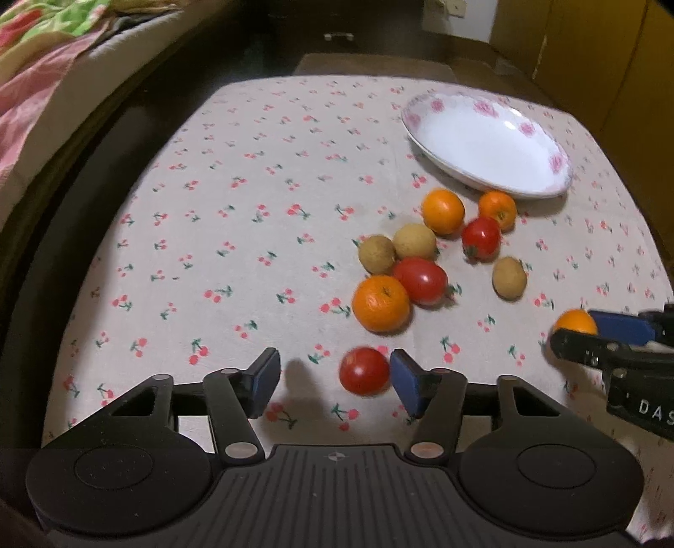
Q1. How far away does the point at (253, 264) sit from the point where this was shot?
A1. approximately 22.0 centimeters

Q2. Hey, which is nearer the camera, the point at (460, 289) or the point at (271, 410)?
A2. the point at (271, 410)

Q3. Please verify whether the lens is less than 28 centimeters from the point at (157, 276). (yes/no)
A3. yes

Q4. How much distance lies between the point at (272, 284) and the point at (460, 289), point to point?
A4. approximately 13.1 centimeters

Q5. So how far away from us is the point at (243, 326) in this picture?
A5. approximately 19.7 centimeters

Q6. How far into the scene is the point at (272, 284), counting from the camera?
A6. approximately 21.3 centimeters

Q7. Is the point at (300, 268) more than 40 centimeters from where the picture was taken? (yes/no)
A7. no

